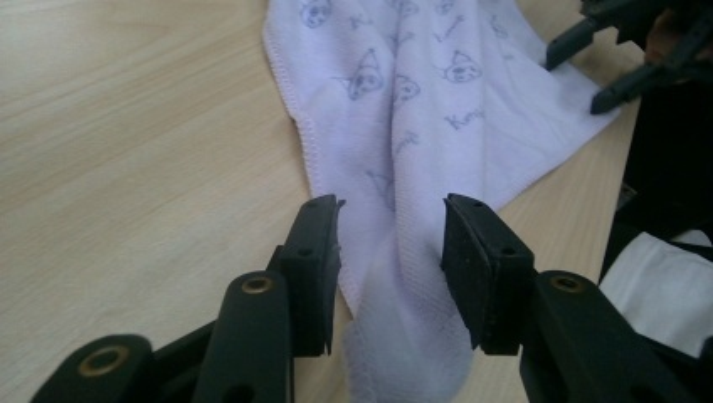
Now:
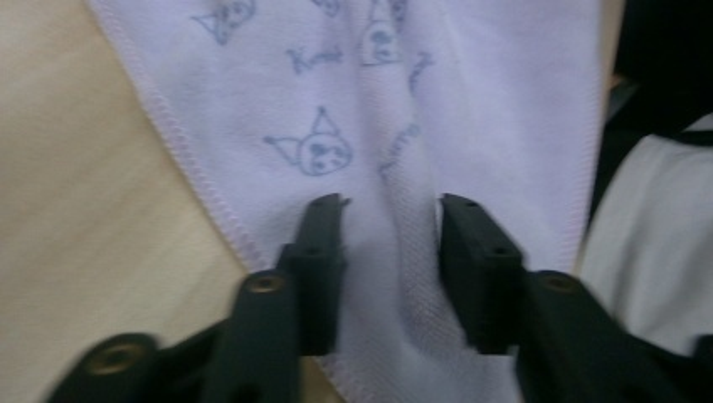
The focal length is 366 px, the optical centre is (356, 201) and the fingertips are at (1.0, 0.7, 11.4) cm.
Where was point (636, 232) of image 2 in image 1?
[630, 307]
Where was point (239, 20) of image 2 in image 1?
[370, 88]
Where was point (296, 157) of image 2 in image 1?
[384, 191]
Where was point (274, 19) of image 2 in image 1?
[389, 89]
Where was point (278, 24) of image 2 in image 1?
[391, 94]
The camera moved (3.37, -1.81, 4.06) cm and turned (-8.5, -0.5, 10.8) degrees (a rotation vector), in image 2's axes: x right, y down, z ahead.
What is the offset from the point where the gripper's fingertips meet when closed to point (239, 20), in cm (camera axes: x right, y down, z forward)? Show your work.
In image 1: (370, 88)
Lens distortion: small
Without the rotation = (370, 88) rotated by (8.5, 0.5, -10.8) degrees = (346, 24)
Parallax in x = 346 - 239 = 107 px
Pixels from centre = 346 - 356 = -10 px
Depth = (focal length * move right - pixels from centre * move ahead) / parallax = (366 * 3.37 - (-10) * 4.06) / 107 = (1233.42 - (-40.6)) / 107 = 1274.02 / 107 = 11.9 cm
Right of the camera = (x - centre x) * depth / focal length = (239 - 356) * 11.9 / 366 = -3.8 cm
Down from the camera = (y - centre y) * depth / focal length = (20 - 201) * 11.9 / 366 = -5.9 cm
From the fingertips = (right, down, depth) - fingertips = (-3.8, -5.9, 11.9) - (1.0, 0.7, 11.4) = (-4.8, -6.6, 0.5) cm
Between the fingers? no
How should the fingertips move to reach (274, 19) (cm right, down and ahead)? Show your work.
In image 1: (389, 89)
Lens distortion: small
Without the rotation = (389, 89) rotated by (8.5, 0.5, -10.8) degrees = (366, 22)
Parallax in x = 366 - 274 = 92 px
Pixels from centre = 366 - 356 = 10 px
Depth = (focal length * move right - pixels from centre * move ahead) / parallax = (366 * 3.37 - 10 * 4.06) / 92 = (1233.42 - 40.6) / 92 = 1192.82 / 92 = 13.0 cm
Right of the camera = (x - centre x) * depth / focal length = (274 - 356) * 13.0 / 366 = -2.9 cm
Down from the camera = (y - centre y) * depth / focal length = (19 - 201) * 13.0 / 366 = -6.5 cm
From the fingertips = (right, down, depth) - fingertips = (-2.9, -6.5, 13.0) - (1.0, 0.7, 11.4) = (-3.9, -7.2, 1.6) cm
Between the fingers? no
